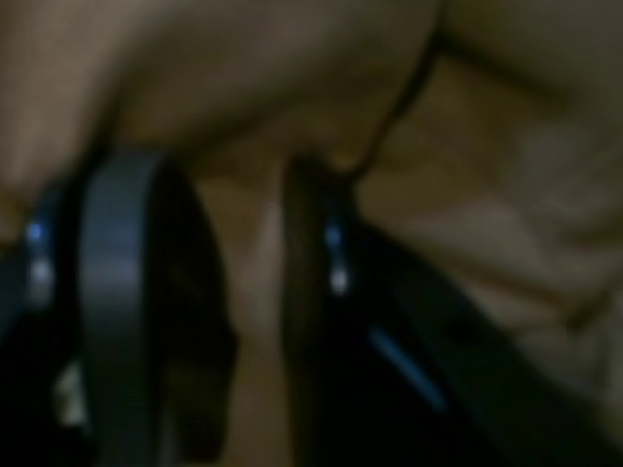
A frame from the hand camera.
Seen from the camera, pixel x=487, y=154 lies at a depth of 12 cm.
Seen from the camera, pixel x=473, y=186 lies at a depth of 12 cm.
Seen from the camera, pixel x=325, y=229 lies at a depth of 10 cm.
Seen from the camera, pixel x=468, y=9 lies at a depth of 11 cm.
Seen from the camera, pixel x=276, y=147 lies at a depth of 11 cm.
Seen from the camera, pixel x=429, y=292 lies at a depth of 9 cm.
